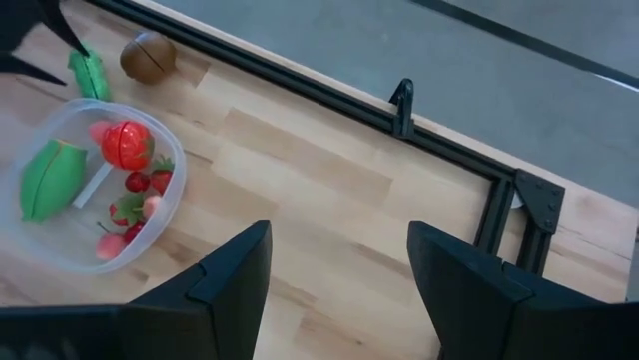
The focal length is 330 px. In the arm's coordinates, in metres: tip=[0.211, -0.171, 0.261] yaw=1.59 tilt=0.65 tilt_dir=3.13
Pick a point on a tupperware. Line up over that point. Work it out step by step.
Tupperware: pixel (60, 245)
Going straight down, the gripper lands at: (322, 264)
Offset right in the picture ~ -0.289 m
Offset up in the picture ~ 0.017 m
Picture right, in the arm's axes = (cos(yaw), sin(yaw)) = (cos(1.59), sin(1.59)) = (-0.019, 1.000)
Picture up, in the arm's axes = (-sin(yaw), cos(yaw)) = (-1.000, -0.019)
Move = offset right * picture right + offset up * picture up = -0.289 * (-0.019, 1.000) + 0.017 * (-1.000, -0.019) = (-0.012, -0.289) m
Target = tip + move = (0.211, -0.171) + (-0.012, -0.289) = (0.199, -0.460) m
Length of the move = sqrt((-0.012)**2 + (-0.289)**2) = 0.289 m
Lined up before the move (within 0.02 m)? 0.289 >= 0.02, so no
